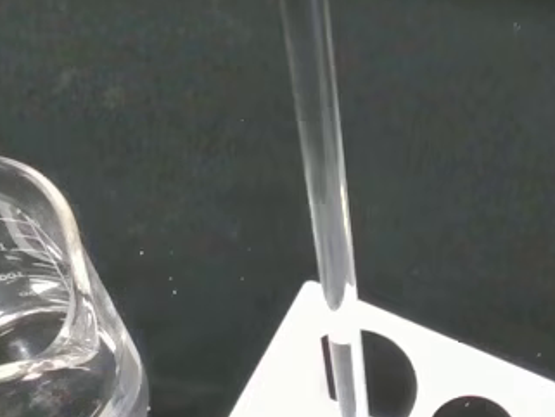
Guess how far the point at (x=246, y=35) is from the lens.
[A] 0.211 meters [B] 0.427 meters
[B]
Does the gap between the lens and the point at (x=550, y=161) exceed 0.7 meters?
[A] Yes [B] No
[B]
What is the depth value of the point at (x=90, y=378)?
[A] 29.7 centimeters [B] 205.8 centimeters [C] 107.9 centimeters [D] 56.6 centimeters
[A]
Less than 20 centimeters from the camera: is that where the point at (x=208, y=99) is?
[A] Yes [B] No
[B]
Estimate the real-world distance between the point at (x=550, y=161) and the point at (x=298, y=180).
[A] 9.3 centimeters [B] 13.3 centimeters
[A]
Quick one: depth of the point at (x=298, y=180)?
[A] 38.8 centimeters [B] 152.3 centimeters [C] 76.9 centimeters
[A]
